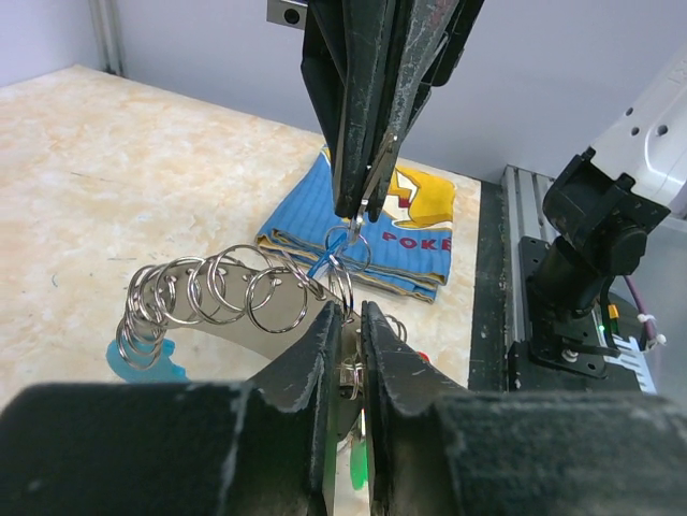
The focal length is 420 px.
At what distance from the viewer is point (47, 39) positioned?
0.648 meters

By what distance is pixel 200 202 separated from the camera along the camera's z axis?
1.552ft

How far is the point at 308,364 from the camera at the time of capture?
0.292 ft

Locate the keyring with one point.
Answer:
(220, 292)

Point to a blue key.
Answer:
[322, 262]

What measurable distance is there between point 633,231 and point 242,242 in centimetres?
35.2

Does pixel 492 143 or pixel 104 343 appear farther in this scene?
pixel 492 143

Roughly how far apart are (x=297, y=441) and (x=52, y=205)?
0.486m

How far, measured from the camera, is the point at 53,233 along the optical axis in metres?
0.395

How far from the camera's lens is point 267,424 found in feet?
0.141

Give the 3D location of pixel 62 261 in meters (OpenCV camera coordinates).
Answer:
(-0.256, 0.003, 0.372)

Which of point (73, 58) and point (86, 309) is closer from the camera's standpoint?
point (86, 309)

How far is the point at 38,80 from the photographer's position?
2.087 ft

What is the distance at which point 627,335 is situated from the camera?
42.7 cm

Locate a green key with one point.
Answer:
[360, 462]

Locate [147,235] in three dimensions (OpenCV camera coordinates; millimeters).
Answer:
(-201, -23, 417)

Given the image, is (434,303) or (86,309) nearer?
(86,309)

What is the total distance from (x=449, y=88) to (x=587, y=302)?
15.36 inches

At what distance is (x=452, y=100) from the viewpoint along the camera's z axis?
65.0cm

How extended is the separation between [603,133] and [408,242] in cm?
20.5
